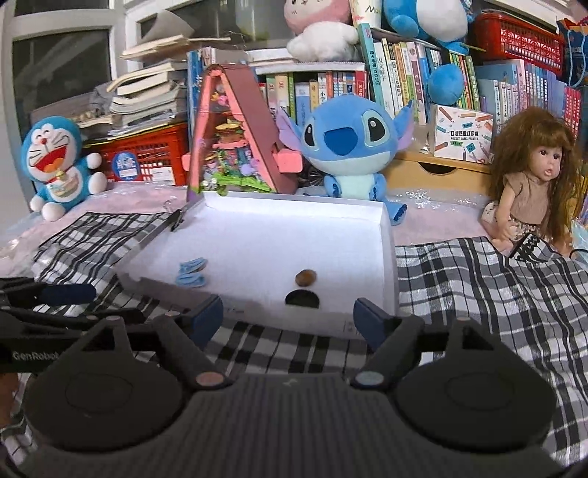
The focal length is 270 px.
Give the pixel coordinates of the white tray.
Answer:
[386,257]

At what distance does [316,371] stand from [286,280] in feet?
0.385

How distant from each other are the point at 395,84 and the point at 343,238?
1.093 feet

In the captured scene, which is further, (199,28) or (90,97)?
(199,28)

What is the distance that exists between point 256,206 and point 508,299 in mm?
382

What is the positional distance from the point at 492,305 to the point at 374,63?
43.5 cm

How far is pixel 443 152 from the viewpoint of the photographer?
0.428 metres

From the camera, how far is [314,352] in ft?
0.710

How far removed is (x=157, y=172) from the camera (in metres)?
0.561

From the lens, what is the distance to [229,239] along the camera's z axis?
0.368m

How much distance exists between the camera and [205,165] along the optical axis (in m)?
0.453

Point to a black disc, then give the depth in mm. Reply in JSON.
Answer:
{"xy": [302, 298], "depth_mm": 266}

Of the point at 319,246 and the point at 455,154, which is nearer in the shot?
the point at 319,246

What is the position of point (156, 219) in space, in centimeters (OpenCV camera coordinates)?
(-22.3, -2.5, 41.7)

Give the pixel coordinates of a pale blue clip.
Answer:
[191, 281]

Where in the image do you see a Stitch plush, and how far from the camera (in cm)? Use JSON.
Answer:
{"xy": [346, 147], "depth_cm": 35.6}

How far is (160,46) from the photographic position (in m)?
0.423

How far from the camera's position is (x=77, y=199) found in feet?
1.718

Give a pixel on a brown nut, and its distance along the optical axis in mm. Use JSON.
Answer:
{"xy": [306, 278], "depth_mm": 283}

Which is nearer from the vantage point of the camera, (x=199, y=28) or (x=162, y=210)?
(x=162, y=210)

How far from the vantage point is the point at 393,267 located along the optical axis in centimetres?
26.5

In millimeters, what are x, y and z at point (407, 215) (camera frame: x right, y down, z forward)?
(190, -31, 419)
